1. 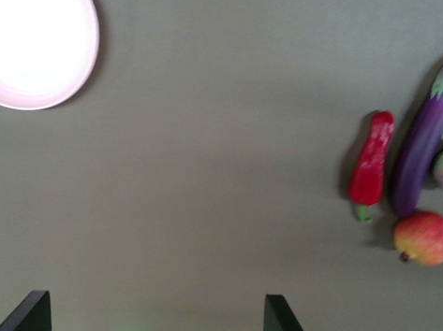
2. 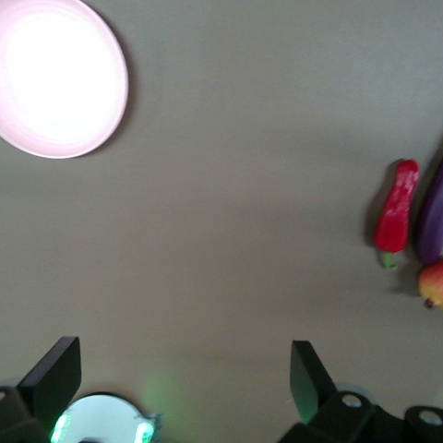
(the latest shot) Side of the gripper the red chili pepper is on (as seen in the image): right
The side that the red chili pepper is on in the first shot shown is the right.
